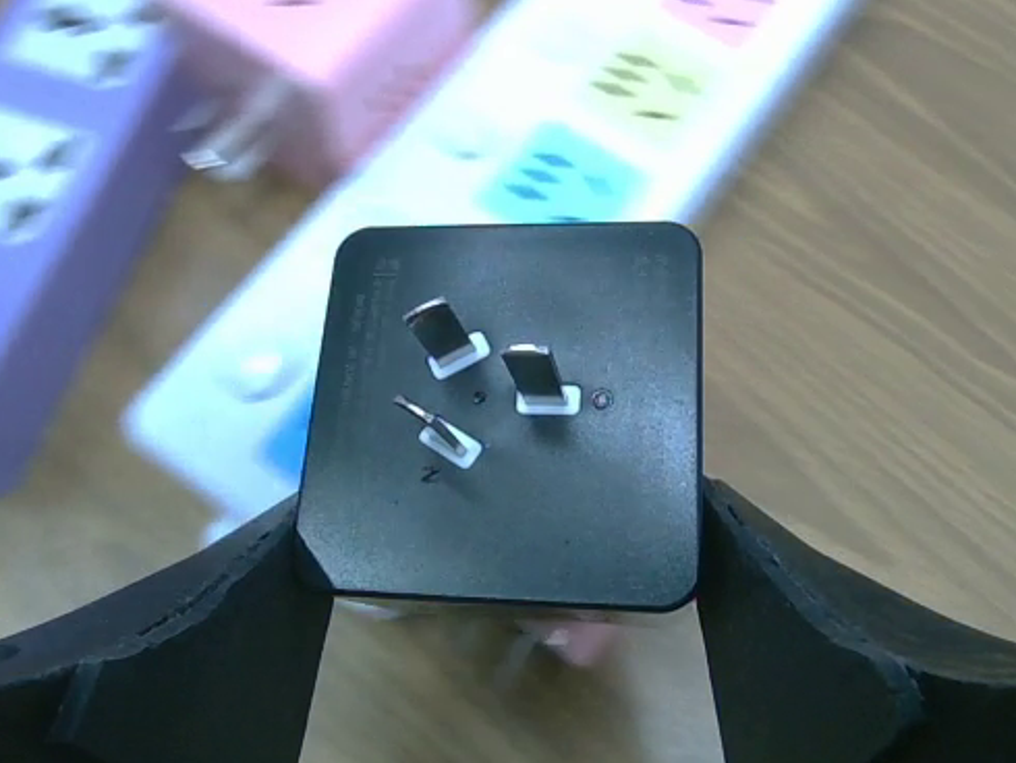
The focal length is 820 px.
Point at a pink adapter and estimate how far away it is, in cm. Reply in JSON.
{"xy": [316, 7], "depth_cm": 19.7}
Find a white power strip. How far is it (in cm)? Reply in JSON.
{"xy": [625, 79], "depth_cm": 22.9}
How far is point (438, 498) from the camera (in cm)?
12.2
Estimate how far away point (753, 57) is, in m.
0.234
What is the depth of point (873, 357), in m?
0.235
